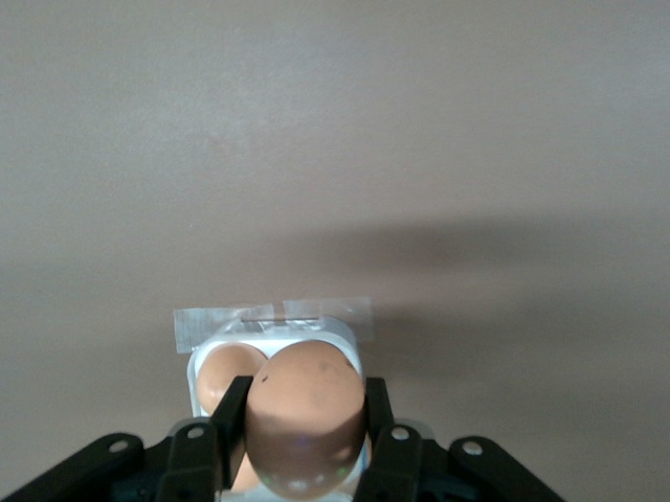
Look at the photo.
Operator: Guess how far the spot at pixel (328, 29) is from the lens. Give it in mm. Answer in a sentence.
Robot: The depth of the spot at pixel (328, 29) is 231 mm.
Operator: The spot at pixel (208, 305) and the egg at (306, 413): distance? Give it in mm. Answer in a sentence.
Robot: A string stretched from the spot at pixel (208, 305) to the egg at (306, 413) would measure 158 mm.
Operator: Let me know the depth of the spot at pixel (208, 305). Give it in mm. Answer in a sentence.
Robot: The spot at pixel (208, 305) appears at a camera distance of 264 mm.
